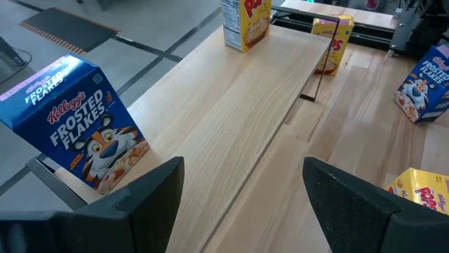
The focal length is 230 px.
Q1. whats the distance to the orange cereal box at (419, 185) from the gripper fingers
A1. approx. 23.4 cm

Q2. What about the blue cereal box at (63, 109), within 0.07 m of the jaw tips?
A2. no

